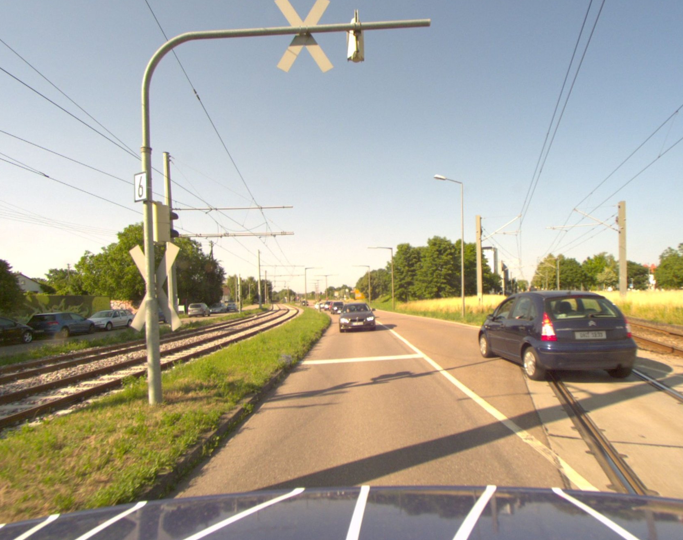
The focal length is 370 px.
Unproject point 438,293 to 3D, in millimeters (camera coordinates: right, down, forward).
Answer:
(15408, 3716, 56923)

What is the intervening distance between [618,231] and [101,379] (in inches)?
1122

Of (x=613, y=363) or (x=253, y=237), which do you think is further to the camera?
(x=253, y=237)

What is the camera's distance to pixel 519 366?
6.54m

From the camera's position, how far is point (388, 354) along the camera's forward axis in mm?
10985

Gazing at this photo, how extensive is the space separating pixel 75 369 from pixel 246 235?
14.0 meters

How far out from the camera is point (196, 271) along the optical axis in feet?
190

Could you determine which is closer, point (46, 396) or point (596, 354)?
point (596, 354)

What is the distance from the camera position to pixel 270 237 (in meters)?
24.4

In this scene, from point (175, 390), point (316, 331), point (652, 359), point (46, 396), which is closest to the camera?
point (652, 359)

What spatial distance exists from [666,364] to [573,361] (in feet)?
3.39

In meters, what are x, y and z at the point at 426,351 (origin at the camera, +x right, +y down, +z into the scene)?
(2.65, 2.49, 11.04)

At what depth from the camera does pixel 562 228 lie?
25042 millimetres

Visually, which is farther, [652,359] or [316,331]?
[316,331]

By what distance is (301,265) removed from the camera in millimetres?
64763

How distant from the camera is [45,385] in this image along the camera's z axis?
9231mm

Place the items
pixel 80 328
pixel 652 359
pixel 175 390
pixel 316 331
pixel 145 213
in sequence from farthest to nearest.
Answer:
pixel 80 328 > pixel 316 331 > pixel 175 390 > pixel 145 213 > pixel 652 359

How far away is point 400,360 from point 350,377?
7.62 ft

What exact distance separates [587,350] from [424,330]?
1337 cm

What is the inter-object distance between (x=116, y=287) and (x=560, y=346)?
2441 inches

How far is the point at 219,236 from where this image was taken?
24.2 meters

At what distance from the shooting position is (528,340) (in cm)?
598

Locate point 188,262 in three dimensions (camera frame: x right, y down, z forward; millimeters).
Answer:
(-22337, -899, 57333)
